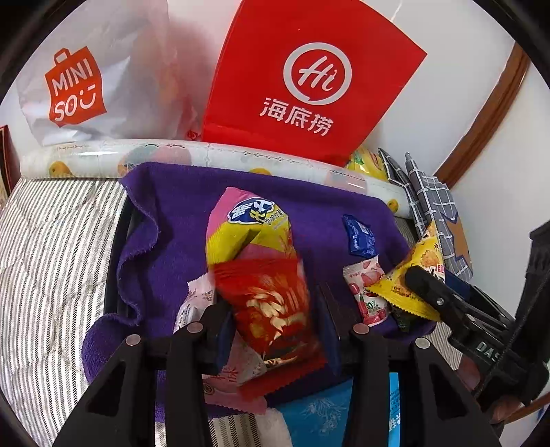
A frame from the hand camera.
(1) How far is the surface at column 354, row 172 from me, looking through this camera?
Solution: 29.4 cm
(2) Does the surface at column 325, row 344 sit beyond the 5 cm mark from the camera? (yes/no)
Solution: yes
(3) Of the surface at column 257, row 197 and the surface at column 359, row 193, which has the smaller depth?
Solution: the surface at column 257, row 197
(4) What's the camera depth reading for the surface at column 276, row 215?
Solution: 15.2 cm
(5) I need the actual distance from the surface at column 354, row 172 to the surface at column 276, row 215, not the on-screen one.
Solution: 19.9 cm
